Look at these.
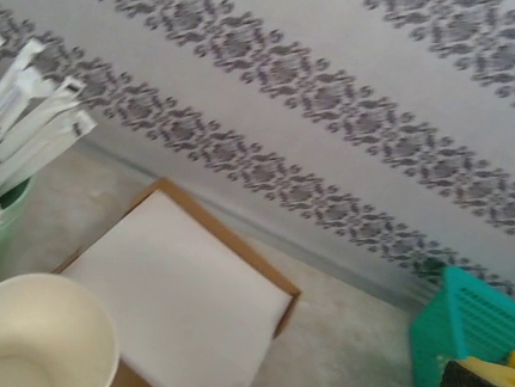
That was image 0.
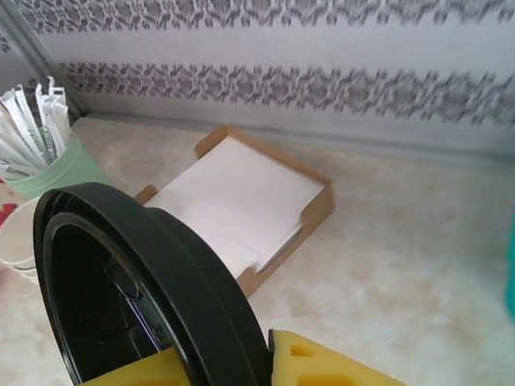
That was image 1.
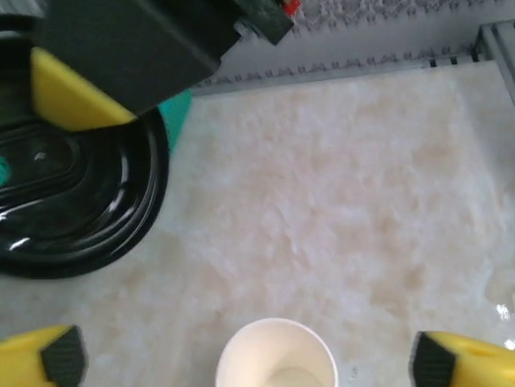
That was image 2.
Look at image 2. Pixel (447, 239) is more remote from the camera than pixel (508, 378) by 13.9 in.
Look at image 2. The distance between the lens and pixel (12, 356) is 2.9 in.
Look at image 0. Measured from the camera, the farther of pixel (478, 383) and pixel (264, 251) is pixel (264, 251).
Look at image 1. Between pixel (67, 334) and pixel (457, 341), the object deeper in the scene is pixel (457, 341).
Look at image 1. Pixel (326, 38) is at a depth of 19.5 in.
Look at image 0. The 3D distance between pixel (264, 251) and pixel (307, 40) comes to 10.8 in.
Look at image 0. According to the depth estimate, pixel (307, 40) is 19.9 in from the camera.
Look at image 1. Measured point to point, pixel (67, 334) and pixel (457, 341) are 14.4 in apart.
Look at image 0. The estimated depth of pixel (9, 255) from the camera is 16.9 in.
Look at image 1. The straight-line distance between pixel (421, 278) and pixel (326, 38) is 12.3 in.
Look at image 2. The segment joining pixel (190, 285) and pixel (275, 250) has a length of 4.3 in.
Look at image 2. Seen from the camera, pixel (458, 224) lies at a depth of 16.9 in.
